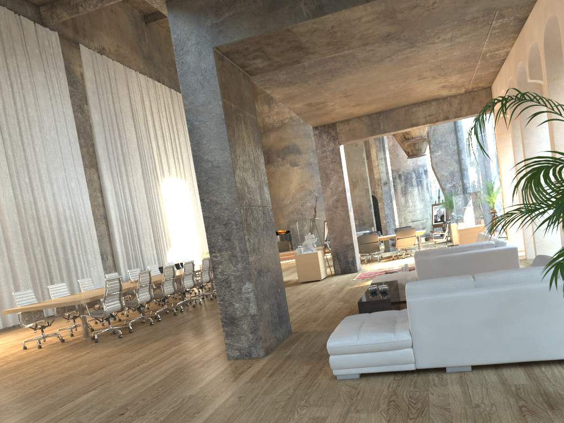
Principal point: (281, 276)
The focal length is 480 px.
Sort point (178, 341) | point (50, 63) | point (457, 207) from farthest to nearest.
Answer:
point (457, 207) > point (50, 63) > point (178, 341)

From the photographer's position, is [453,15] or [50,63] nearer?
[453,15]

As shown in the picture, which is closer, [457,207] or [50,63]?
[50,63]

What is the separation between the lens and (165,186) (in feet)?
67.3

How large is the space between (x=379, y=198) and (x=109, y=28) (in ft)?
39.6

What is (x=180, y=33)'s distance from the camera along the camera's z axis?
16.5 feet

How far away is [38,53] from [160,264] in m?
8.21

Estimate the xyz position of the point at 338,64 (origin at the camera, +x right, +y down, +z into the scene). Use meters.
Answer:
(0.92, -3.46, 7.89)

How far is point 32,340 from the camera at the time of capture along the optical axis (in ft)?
28.2

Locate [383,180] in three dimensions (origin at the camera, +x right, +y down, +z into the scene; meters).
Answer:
(3.76, -3.59, 18.00)

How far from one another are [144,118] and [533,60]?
51.4ft

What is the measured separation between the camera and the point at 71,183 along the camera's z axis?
1503 cm

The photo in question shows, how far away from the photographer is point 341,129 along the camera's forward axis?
40.0 ft

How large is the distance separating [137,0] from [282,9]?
18.2m

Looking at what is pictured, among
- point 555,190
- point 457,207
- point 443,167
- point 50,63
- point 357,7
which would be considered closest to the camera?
point 555,190

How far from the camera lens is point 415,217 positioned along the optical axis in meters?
24.8

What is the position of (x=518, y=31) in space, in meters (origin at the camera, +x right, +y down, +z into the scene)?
(3.75, -3.90, 7.68)

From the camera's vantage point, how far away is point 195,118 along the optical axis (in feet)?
16.8

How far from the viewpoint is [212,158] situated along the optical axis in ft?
16.8

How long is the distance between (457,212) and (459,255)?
52.2 m

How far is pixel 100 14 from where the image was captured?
17.9 meters

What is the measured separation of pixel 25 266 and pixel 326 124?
8759 mm
